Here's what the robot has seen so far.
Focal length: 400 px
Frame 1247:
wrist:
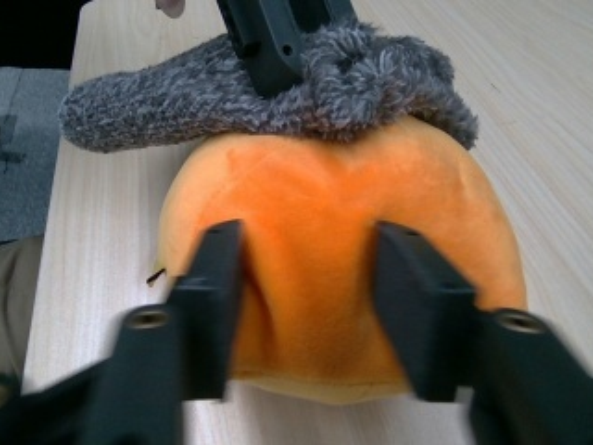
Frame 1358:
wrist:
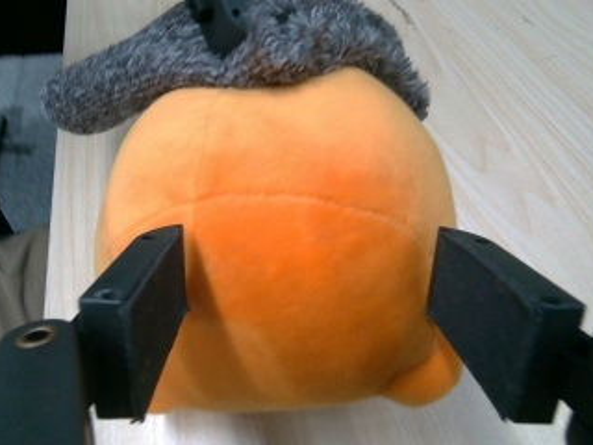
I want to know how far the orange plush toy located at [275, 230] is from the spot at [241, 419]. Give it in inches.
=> ~3.9 inches
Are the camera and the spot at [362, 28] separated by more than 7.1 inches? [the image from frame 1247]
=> Nope
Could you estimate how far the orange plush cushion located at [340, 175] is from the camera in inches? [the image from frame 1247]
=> ~3.8 inches
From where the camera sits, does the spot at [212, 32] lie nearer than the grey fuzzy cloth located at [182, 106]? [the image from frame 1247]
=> Nope
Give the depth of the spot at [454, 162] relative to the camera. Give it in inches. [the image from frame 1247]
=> ~4.1 inches
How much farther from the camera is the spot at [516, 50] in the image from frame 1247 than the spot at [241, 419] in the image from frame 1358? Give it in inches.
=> 8.9 inches
